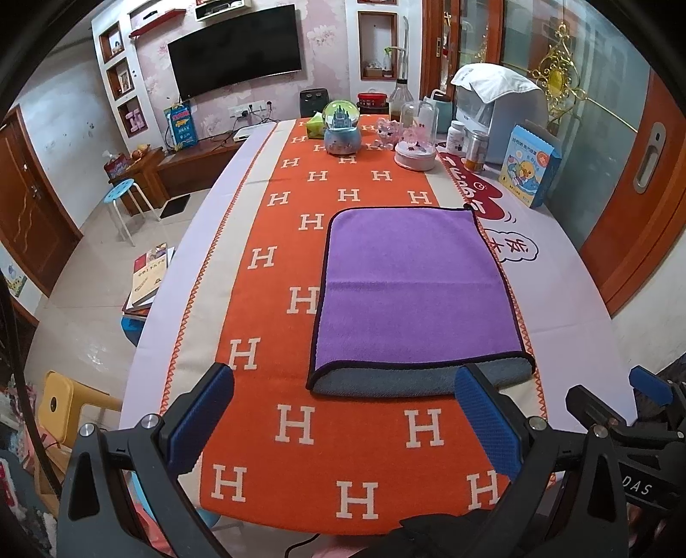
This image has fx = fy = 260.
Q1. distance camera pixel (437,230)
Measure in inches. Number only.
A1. 17.6

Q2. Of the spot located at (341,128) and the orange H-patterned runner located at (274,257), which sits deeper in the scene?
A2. spot located at (341,128)

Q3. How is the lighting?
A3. The room is brightly and fairly evenly lit.

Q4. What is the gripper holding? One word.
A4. Nothing

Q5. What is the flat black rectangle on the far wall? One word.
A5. Television

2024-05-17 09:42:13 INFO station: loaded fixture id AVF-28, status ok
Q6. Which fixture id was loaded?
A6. Fixture AVF-28

